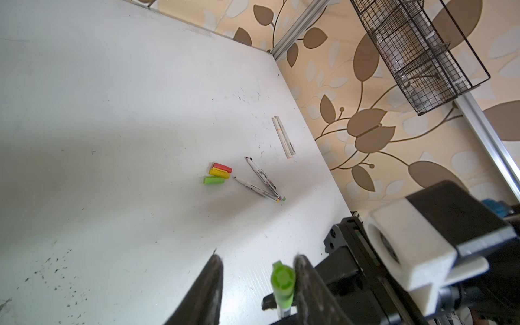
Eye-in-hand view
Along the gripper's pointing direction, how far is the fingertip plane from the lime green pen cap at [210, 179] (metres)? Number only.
0.234
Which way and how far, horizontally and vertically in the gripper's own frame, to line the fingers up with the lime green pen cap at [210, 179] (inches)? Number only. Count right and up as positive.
[-3.5, -3.7]
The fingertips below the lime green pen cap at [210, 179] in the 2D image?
yes
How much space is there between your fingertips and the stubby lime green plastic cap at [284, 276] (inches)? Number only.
0.6
